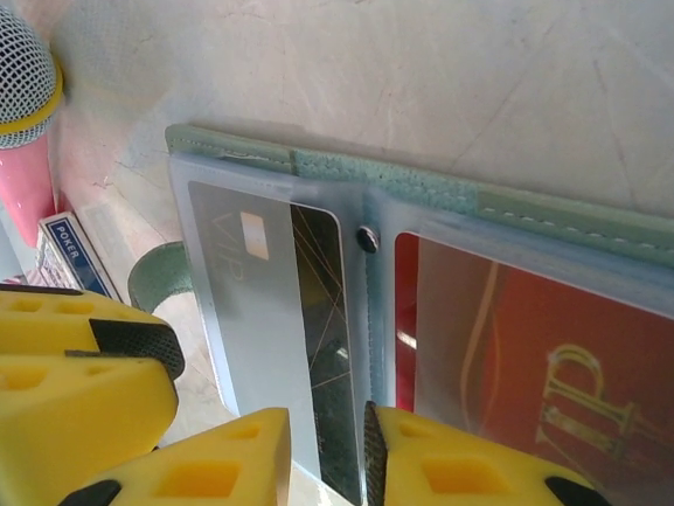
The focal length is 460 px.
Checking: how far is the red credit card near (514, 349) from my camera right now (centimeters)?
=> Somewhere near 7 cm.
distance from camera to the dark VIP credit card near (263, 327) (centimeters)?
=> 12 cm.
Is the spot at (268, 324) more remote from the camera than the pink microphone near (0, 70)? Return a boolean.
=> false
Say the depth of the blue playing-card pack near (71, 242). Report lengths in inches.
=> Its depth is about 10 in.
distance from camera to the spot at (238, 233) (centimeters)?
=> About 11 cm.
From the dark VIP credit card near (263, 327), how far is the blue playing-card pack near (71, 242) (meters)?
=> Just about 0.19 m.
